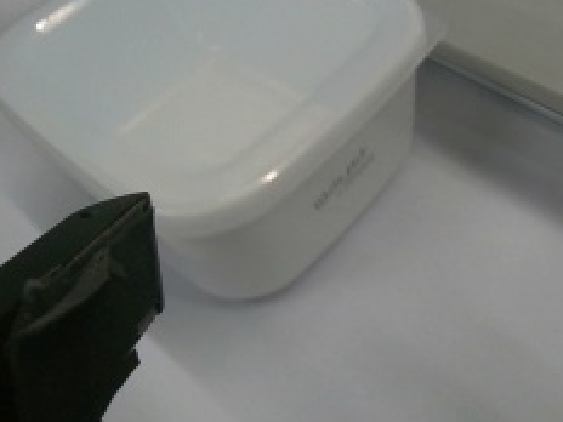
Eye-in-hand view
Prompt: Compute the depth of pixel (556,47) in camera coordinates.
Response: Estimated at 8.0 inches.

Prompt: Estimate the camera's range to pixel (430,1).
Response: That's 9.3 inches.

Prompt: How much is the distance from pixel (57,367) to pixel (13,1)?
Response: Just about 12.4 inches.

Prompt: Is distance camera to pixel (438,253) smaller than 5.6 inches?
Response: no

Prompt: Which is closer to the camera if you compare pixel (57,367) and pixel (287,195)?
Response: Pixel (57,367) is closer to the camera.

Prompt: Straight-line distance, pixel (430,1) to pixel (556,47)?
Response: I get 2.5 inches.

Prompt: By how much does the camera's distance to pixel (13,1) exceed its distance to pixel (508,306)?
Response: About 6.1 inches.

